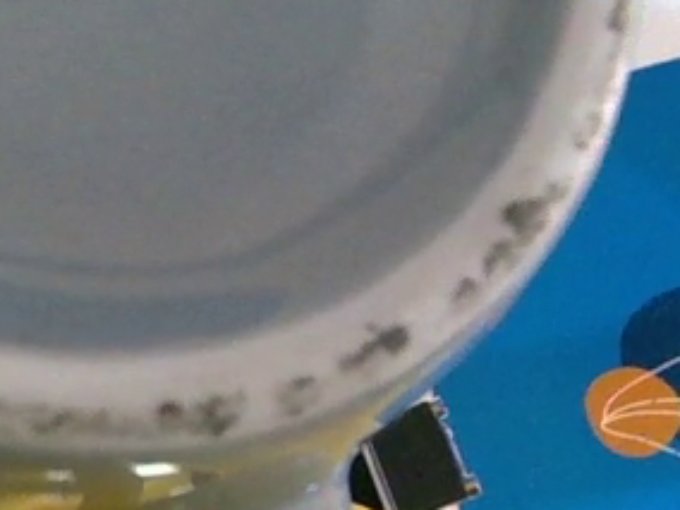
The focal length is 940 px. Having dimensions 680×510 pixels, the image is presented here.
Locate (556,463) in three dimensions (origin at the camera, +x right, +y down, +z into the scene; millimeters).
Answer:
(151, 146, 694)

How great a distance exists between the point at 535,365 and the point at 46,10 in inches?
26.34

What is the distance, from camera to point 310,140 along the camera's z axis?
5.5 cm

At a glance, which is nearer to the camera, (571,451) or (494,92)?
(494,92)

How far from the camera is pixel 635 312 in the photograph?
2.226ft

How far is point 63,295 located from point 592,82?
0.034 meters

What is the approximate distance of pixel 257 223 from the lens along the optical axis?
0.054 m

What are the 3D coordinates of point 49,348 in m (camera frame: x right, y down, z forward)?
(-0.016, 0.005, 0.050)

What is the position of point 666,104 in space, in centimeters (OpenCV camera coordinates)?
(22.1, -10.4, 67.0)

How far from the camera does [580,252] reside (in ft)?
2.255

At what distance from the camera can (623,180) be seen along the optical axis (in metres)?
0.679

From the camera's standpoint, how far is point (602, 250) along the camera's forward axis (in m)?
0.684

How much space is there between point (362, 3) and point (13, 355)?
0.029 m

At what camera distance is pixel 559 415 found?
2.274ft

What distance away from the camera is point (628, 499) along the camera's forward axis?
682 millimetres

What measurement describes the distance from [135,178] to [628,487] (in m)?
0.682

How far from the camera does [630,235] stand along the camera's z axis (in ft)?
2.226

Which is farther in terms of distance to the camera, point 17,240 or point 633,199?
point 633,199

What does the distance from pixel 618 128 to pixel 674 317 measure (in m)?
0.134
